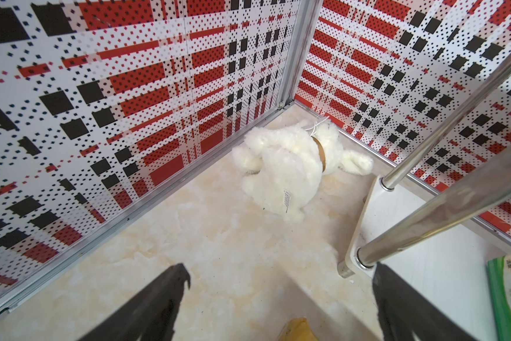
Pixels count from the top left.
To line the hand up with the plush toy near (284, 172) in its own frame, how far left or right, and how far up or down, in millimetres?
13 millimeters to the right, 56 millimeters down
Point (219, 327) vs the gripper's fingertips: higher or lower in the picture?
Lower
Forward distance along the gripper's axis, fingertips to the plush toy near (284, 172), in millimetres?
Approx. 193 millimeters
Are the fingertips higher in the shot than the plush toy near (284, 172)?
No
